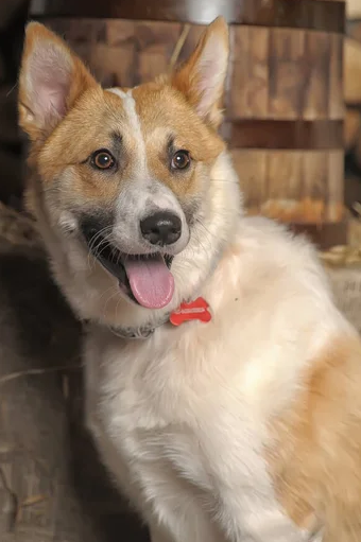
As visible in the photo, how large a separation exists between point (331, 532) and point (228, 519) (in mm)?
227

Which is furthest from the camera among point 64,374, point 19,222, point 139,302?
point 19,222

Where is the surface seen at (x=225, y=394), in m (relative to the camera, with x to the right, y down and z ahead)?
(0.09, 0.25, 1.75)

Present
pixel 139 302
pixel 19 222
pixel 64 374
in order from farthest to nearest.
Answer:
pixel 19 222, pixel 64 374, pixel 139 302

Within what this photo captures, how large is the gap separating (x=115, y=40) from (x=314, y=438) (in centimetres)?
122

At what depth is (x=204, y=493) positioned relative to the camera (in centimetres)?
181

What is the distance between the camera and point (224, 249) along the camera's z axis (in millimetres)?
1883

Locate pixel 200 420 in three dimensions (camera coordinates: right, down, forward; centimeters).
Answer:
(4, 30, 175)

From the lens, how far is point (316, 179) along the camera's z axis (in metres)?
2.52

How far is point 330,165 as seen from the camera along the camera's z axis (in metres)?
2.55

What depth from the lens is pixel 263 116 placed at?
2433mm

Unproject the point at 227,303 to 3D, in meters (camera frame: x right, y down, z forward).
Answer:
(0.10, 0.07, 1.87)

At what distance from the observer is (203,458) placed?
1742mm

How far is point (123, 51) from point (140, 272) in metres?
0.86

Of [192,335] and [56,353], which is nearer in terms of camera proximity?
[192,335]

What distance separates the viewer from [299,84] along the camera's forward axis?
96.8 inches

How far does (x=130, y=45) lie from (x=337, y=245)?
2.82ft

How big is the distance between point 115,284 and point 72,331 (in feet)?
1.73

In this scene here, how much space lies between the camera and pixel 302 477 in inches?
68.1

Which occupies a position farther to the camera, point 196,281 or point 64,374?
point 64,374

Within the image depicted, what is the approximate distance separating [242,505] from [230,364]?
0.92ft

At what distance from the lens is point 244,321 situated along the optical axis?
182 cm

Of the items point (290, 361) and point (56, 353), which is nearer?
point (290, 361)
